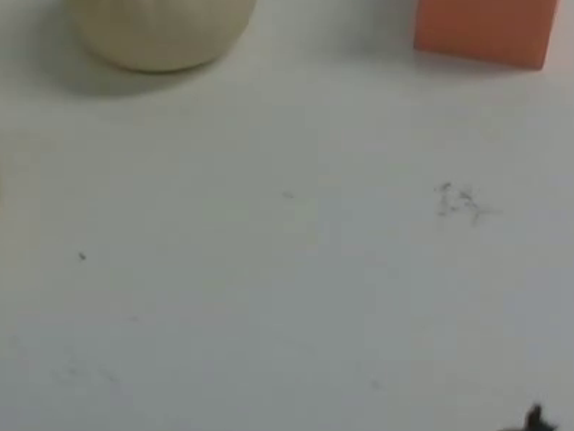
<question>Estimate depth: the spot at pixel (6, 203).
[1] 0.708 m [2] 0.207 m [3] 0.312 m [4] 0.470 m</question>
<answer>3</answer>
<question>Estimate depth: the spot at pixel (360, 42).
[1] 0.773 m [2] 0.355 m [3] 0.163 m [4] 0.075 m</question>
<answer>2</answer>
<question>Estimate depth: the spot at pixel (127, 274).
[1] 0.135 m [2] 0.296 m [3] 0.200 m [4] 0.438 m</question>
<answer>2</answer>
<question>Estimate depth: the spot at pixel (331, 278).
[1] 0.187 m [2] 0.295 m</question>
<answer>2</answer>
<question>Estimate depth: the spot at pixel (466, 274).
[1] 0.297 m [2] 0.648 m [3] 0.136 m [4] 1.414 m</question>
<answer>1</answer>
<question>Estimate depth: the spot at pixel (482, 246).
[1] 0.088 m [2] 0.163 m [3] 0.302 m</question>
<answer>3</answer>
